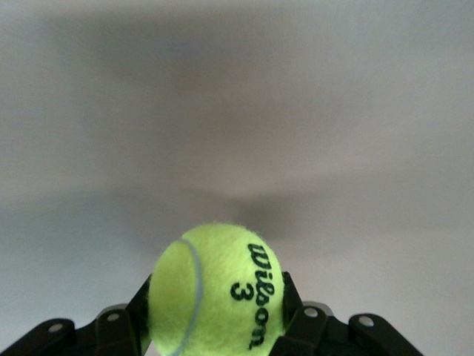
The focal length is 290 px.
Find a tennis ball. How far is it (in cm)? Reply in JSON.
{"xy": [216, 292], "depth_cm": 11.0}
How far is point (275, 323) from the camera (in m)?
0.116
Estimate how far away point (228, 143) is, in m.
0.167
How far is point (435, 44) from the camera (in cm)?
13.6
